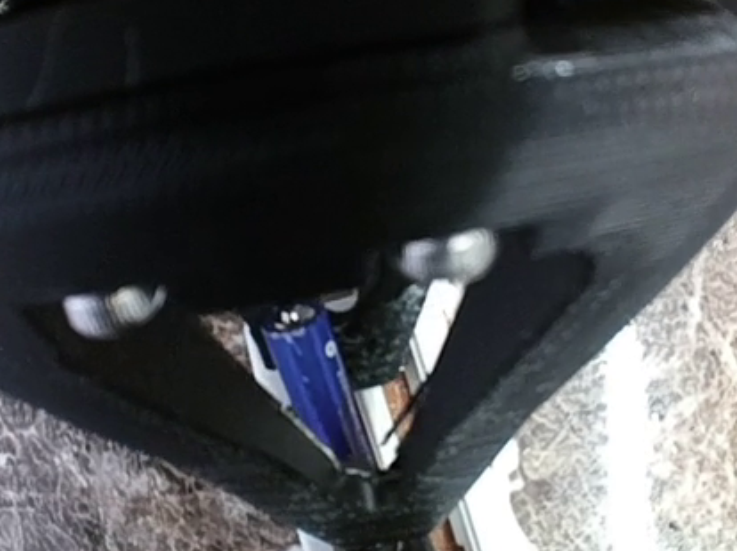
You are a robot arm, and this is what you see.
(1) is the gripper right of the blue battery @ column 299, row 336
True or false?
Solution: true
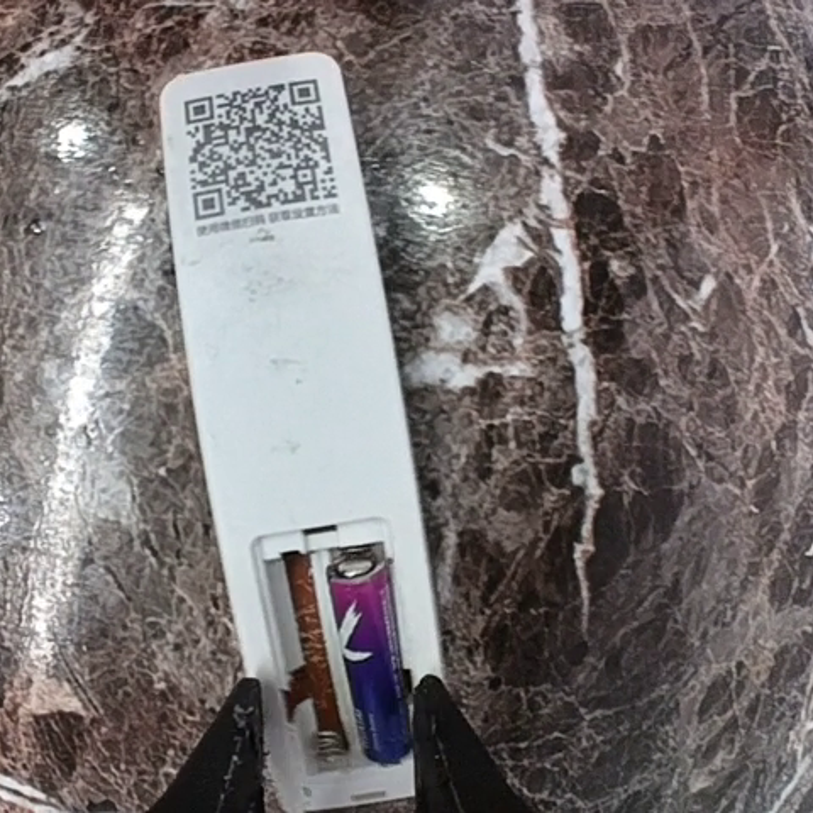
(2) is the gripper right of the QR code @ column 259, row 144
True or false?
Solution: true
